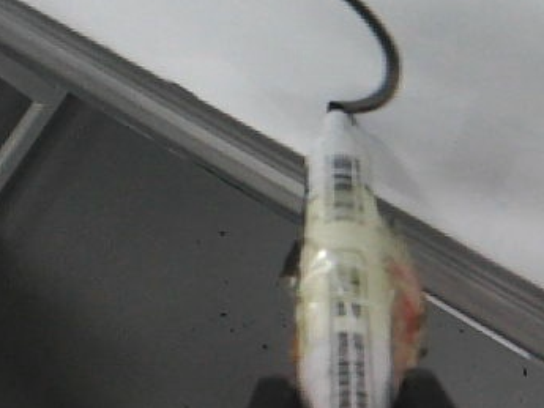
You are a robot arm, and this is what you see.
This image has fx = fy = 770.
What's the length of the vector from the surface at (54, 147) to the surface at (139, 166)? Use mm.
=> 146 mm.
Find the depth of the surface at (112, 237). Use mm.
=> 1166 mm.
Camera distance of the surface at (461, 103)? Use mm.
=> 161 mm.
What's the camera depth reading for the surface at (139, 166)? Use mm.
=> 1182 mm.
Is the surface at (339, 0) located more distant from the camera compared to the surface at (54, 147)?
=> No.
